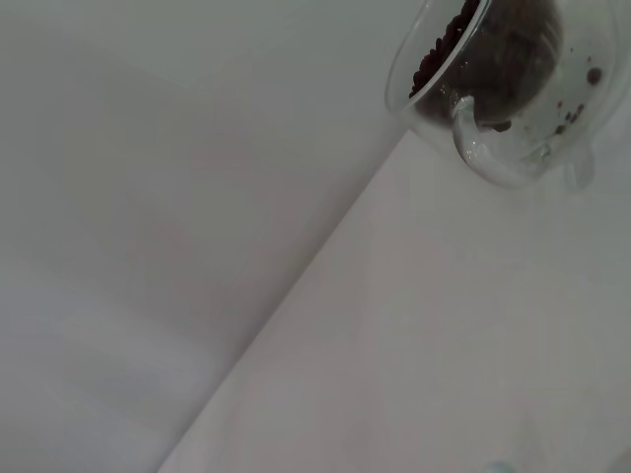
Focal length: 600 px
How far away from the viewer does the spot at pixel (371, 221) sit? 477 millimeters
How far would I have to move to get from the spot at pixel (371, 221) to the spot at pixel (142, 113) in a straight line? 209 millimeters
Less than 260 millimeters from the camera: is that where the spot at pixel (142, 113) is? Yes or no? no
